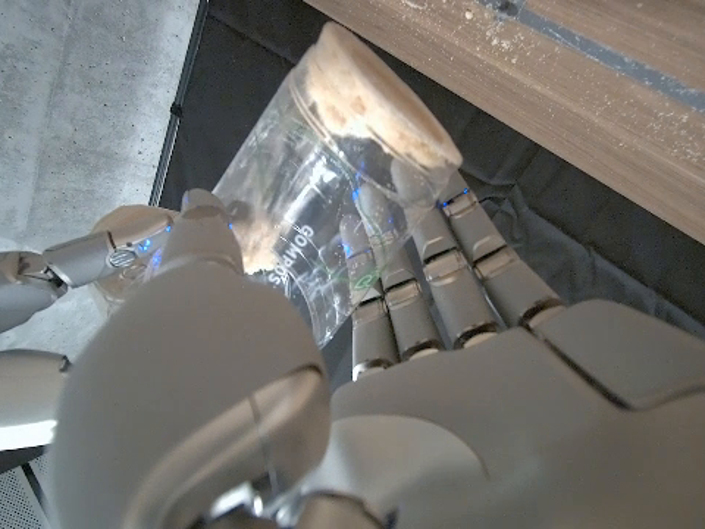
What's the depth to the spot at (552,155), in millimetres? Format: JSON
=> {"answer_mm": 430}
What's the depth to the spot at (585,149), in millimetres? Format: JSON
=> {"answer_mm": 344}
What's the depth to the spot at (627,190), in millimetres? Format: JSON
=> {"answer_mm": 367}
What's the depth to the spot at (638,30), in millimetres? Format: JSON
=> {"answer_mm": 159}
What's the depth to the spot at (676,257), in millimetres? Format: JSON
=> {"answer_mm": 374}
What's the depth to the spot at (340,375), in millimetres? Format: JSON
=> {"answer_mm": 617}
